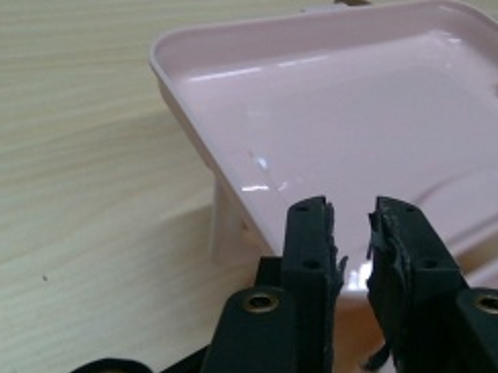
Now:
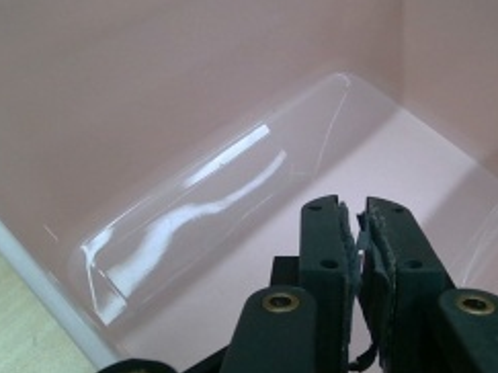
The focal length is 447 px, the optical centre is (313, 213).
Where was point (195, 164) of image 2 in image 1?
hidden
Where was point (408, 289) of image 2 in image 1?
on the gripper
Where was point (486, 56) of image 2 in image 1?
out of view
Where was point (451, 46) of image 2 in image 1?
out of view
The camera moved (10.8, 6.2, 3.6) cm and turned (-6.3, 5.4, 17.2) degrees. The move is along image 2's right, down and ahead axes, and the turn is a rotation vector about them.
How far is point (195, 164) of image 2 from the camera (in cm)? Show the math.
Match in image 1: hidden, so can't triangulate
Depth ≈ 23.4 cm
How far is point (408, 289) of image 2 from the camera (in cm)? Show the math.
Match in image 1: it moves with the camera, so can't triangulate
Depth ≈ 7.9 cm
